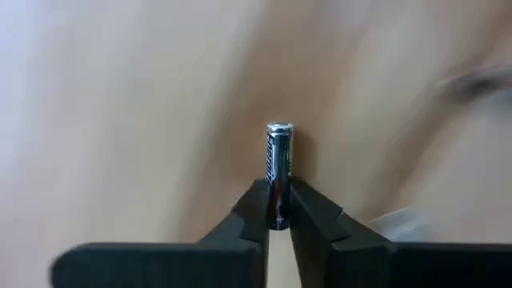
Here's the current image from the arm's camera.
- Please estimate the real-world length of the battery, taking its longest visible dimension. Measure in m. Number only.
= 0.041
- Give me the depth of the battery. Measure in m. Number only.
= 0.093
